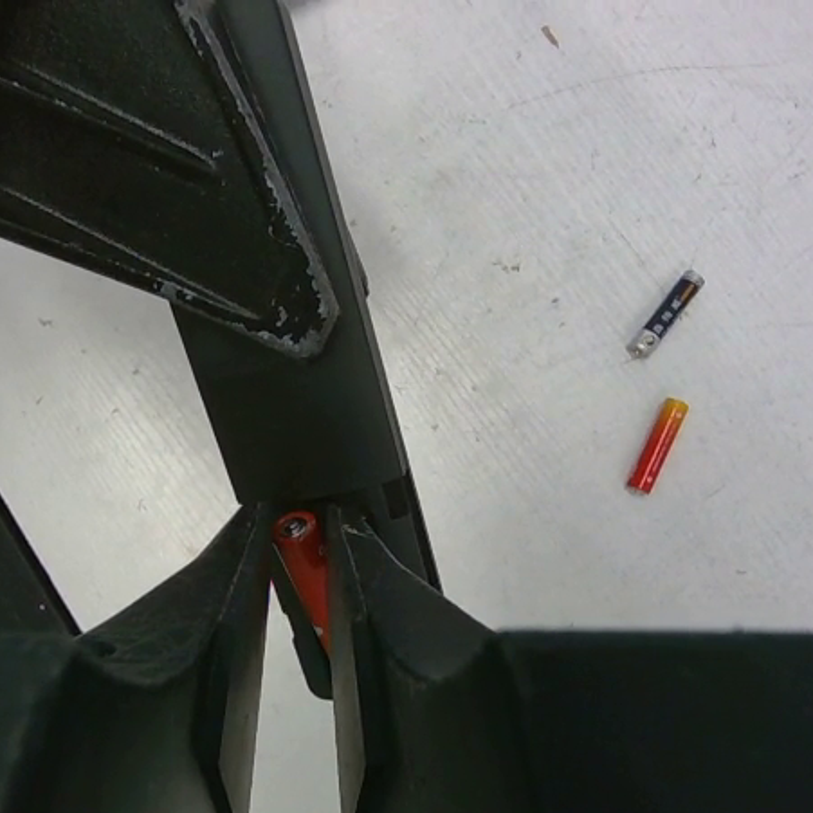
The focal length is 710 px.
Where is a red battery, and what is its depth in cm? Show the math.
Location: (671, 415)
Opposite edges: (637, 491), (678, 401)
Span in the image = √((678 − 637)² + (491 − 401)²) = 99 px
Real span ≈ 4.3 cm
Distance = focal length × real span / span in the image = 710 × 4.3 / 99 = 30.8 cm
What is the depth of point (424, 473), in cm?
32.6
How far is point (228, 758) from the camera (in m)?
0.077
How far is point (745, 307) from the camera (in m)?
0.314
